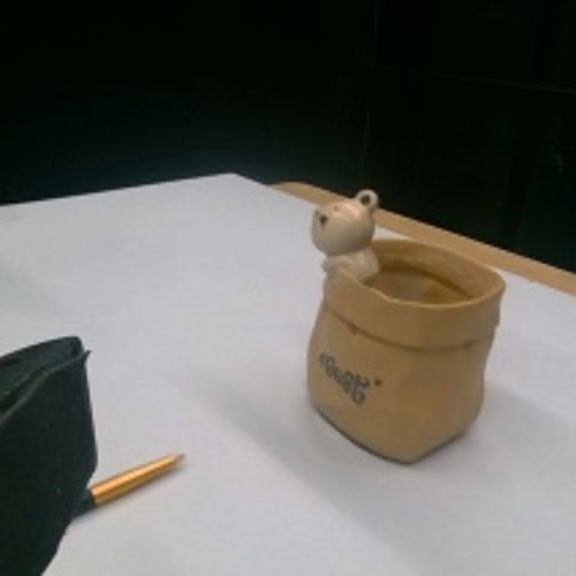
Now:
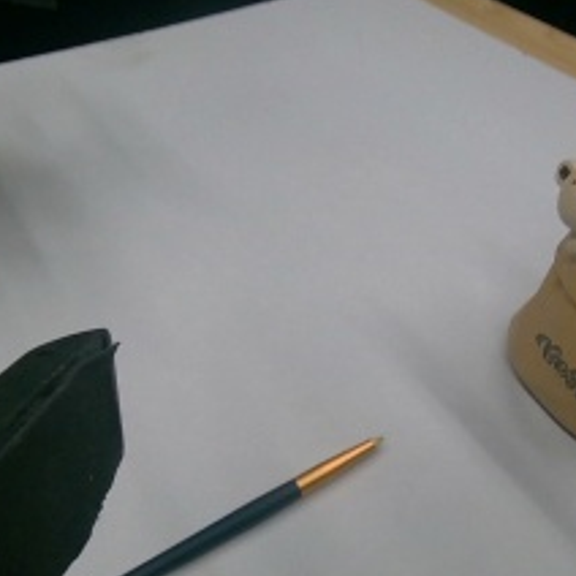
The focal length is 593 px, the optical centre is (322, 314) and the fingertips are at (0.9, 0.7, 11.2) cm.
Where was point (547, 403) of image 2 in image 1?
[338, 421]
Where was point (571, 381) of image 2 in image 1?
[346, 385]
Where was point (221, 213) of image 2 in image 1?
[61, 314]
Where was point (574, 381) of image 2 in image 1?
[348, 384]
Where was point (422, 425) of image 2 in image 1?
[224, 447]
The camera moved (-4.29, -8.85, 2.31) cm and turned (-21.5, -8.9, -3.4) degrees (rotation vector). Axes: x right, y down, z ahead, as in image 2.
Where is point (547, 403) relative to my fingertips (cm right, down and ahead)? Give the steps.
Same point in image 1: (338, 421)
Lens distortion: small
Corrected for the turn = (338, 421) rotated by (21.5, 8.9, 3.4) degrees = (433, 199)
Parallax in y = 199 - 403 = -204 px
Pixels from centre = 199 - 314 = -115 px
Depth = (focal length * move down - pixels from centre * move ahead) / parallax = (593 * (-8.85) - (-115) * 2.31) / (-204) = (-5248.05 - (-265.65)) / (-204) = -4982.4 / (-204) = 24.4 cm
Right of the camera = (x - centre x) * depth / focal length = (547 - 322) * 24.4 / 593 = 9.3 cm
Down from the camera = (y - centre y) * depth / focal length = (403 - 314) * 24.4 / 593 = 3.7 cm
From the fingertips = (right, down, depth) - fingertips = (9.3, 3.7, 24.4) - (0.9, 0.7, 11.2) = (8.4, 3.0, 13.2) cm
Would closing now pinch that exact spot? no
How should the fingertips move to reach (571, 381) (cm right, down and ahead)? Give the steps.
Same point in image 1: (346, 385)
Lens distortion: small
Corrected for the turn = (346, 385) rotated by (21.5, 8.9, 3.4) degrees = (445, 162)
Parallax in y = 162 - 381 = -219 px
Pixels from centre = 162 - 314 = -152 px
Depth = (focal length * move down - pixels from centre * move ahead) / parallax = (593 * (-8.85) - (-152) * 2.31) / (-219) = (-5248.05 - (-351.12)) / (-219) = -4896.93 / (-219) = 22.4 cm
Right of the camera = (x - centre x) * depth / focal length = (571 - 322) * 22.4 / 593 = 9.4 cm
Down from the camera = (y - centre y) * depth / focal length = (381 - 314) * 22.4 / 593 = 2.5 cm
From the fingertips = (right, down, depth) - fingertips = (9.4, 2.5, 22.4) - (0.9, 0.7, 11.2) = (8.5, 1.8, 11.2) cm
Would closing now pinch that exact spot? no
